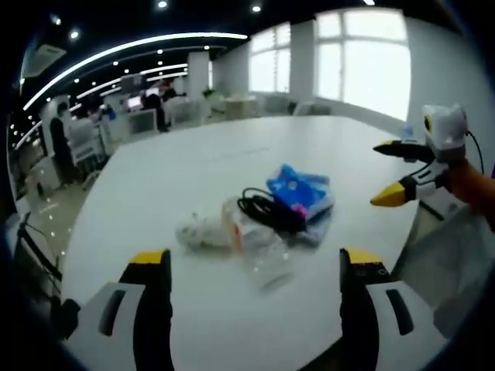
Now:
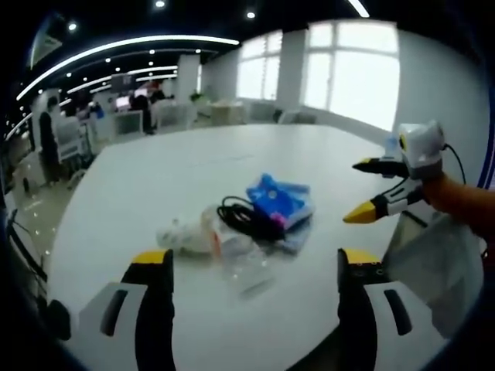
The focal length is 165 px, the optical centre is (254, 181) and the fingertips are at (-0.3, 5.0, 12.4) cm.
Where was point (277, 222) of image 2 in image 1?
[299, 214]
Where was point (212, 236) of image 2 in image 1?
[233, 229]
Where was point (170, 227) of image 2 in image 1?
[189, 221]
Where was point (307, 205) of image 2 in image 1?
[327, 196]
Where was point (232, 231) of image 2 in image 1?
[254, 223]
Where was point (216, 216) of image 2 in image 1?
[236, 208]
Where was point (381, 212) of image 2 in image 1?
[409, 195]
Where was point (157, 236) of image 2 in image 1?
[176, 230]
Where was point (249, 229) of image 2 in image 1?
[270, 220]
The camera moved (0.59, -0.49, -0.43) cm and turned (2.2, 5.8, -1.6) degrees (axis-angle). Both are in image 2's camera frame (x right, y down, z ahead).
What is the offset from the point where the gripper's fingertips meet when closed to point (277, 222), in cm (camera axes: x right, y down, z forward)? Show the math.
Match in image 1: (299, 214)
Lens distortion: small
With the camera's turn undone = (299, 214) rotated by (-2.2, -5.8, 1.6) degrees = (281, 221)
Disparity in x = 281 − 277 = 4 px, too small to triangulate
Estimated depth ≈ 29.3 cm
Right of the camera ≈ 4.3 cm
Down from the camera ≈ 7.7 cm
From the fingertips = (right, down, depth) − fingertips = (4.3, 7.7, 29.3) − (-0.3, 5.0, 12.4) = (4.6, 2.7, 16.9) cm
Is that point where the fingertips would close? no
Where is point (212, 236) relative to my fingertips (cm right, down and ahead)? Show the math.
Match in image 1: (233, 229)
Lens distortion: small
With the camera's turn undone = (233, 229) rotated by (-2.2, -5.8, 1.6) degrees = (214, 236)
Disparity in x = 214 − 212 = 2 px, too small to triangulate
Estimated depth ≈ 23.6 cm
Right of the camera ≈ -6.4 cm
Down from the camera ≈ 8.5 cm
From the fingertips = (right, down, depth) − fingertips = (-6.4, 8.5, 23.6) − (-0.3, 5.0, 12.4) = (-6.1, 3.5, 11.2) cm
Is that point where the fingertips would close? no
